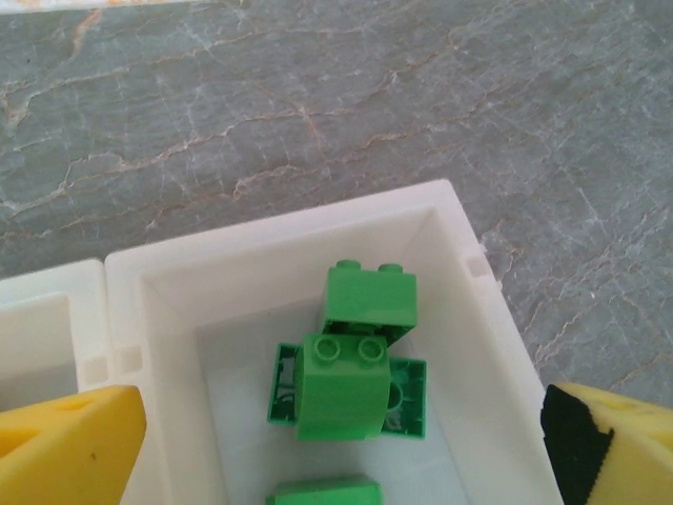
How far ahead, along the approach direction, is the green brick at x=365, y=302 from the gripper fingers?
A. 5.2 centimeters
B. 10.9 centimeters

A

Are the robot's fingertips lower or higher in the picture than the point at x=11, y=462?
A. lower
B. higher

B

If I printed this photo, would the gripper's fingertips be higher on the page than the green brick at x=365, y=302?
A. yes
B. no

B

